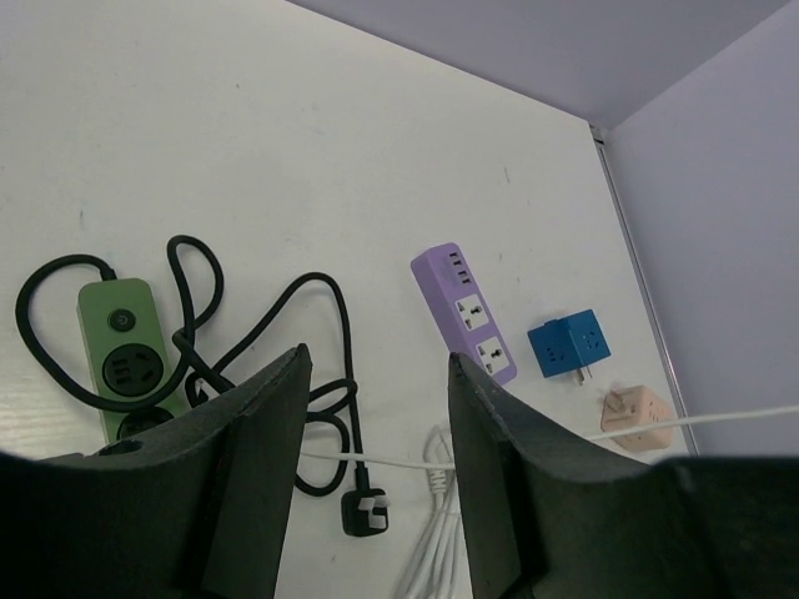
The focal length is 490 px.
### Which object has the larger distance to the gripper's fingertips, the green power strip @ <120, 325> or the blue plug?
the blue plug

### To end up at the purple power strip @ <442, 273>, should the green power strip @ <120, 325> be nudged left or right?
right

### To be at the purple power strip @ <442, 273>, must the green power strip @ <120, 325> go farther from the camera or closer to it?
farther

